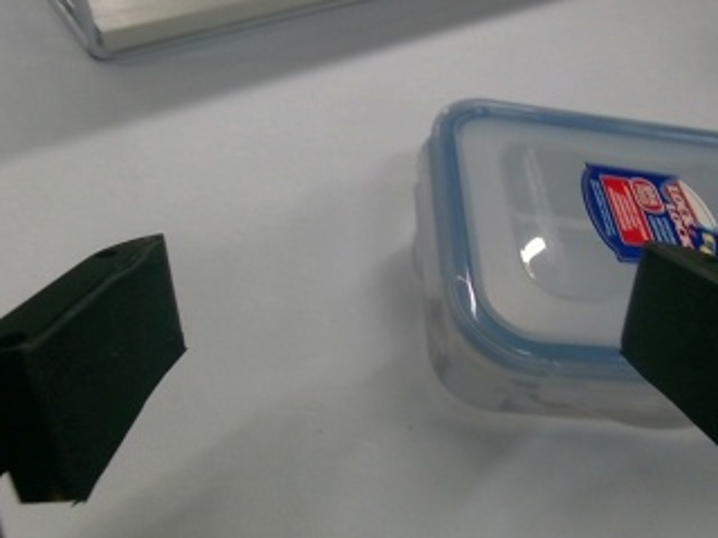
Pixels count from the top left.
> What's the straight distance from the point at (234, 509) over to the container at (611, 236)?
120 millimetres
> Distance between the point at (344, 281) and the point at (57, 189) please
107 millimetres
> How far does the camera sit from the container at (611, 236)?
127 millimetres
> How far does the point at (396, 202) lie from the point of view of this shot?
191 millimetres
